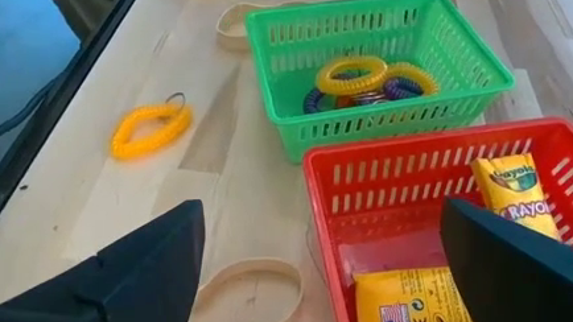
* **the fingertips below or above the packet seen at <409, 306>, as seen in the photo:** Above
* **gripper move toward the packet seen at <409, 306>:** Right by 46 mm, then down by 89 mm, then forward by 66 mm
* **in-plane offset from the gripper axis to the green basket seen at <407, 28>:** Right by 81 mm, then up by 20 mm
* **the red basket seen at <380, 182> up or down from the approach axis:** Down
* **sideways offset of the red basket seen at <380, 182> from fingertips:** Right by 40 mm
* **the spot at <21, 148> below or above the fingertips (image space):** Above
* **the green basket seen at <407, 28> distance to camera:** 338 mm
